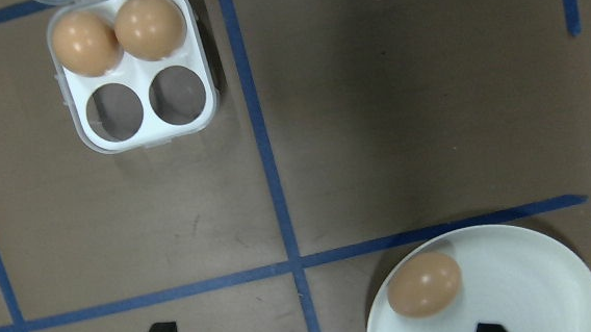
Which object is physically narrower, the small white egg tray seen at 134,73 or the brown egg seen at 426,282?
The brown egg
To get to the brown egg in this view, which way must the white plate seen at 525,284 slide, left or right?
Left
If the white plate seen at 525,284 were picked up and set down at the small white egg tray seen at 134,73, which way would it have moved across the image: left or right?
Left
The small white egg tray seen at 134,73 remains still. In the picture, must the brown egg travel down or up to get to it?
Up
